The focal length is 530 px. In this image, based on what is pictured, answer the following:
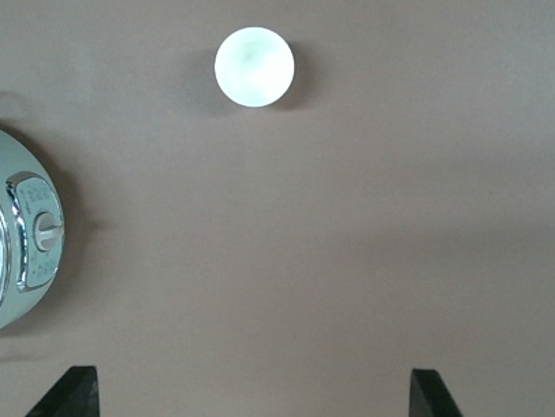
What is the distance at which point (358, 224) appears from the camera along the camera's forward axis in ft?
2.03

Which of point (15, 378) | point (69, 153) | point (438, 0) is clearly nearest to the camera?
point (438, 0)

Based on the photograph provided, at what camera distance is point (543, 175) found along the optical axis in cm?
60.1

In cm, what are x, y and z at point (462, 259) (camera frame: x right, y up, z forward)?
(21.8, -5.9, 62.0)

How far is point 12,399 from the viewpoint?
2.196ft

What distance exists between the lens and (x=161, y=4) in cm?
59.0

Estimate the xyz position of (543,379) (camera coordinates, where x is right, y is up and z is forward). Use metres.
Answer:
(0.323, -0.208, 0.638)

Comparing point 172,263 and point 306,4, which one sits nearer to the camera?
point 306,4

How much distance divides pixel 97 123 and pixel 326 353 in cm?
38.3

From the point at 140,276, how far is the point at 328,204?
0.24 metres

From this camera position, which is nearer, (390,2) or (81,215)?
(390,2)

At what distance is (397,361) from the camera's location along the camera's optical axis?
0.64m

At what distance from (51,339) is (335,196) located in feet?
1.28

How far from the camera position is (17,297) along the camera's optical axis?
0.54 m

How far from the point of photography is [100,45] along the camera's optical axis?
1.967 ft

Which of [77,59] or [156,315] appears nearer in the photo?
[77,59]

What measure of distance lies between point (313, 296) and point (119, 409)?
283 mm

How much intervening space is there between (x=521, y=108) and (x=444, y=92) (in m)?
0.09

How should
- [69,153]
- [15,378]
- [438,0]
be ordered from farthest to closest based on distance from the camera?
1. [15,378]
2. [69,153]
3. [438,0]

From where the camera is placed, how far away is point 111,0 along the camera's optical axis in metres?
0.59

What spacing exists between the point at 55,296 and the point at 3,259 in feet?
0.51

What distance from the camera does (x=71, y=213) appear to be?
631 millimetres

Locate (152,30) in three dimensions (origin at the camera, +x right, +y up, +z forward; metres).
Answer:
(-0.141, 0.201, 0.595)
